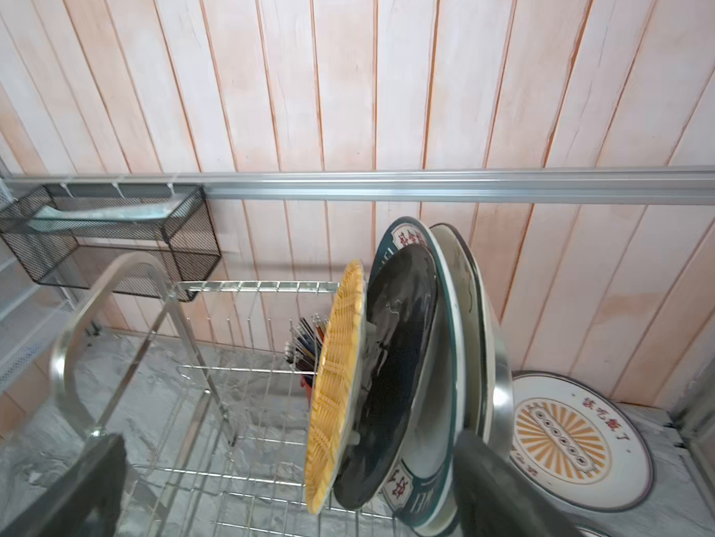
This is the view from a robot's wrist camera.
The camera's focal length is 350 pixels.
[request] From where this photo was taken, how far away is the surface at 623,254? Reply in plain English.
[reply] 54.5 cm from the camera.
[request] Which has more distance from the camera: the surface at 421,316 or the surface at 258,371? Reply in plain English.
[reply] the surface at 258,371
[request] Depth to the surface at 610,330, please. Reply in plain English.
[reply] It's roughly 62.2 cm from the lens.
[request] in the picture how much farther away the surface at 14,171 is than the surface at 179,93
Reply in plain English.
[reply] The surface at 14,171 sits 9.5 cm further back.
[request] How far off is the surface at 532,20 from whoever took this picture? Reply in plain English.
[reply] 39.8 cm, roughly.
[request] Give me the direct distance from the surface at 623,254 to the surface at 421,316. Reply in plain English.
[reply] It's about 44.0 cm.
